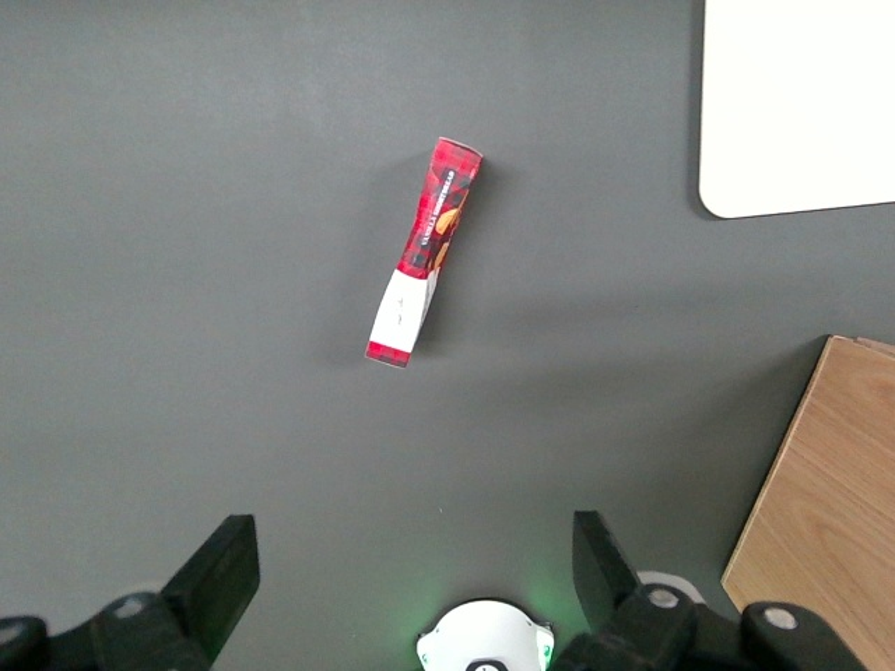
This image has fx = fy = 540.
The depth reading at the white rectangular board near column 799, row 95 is 53.6 centimeters.
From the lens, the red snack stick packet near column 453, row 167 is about 46.8 centimeters away.
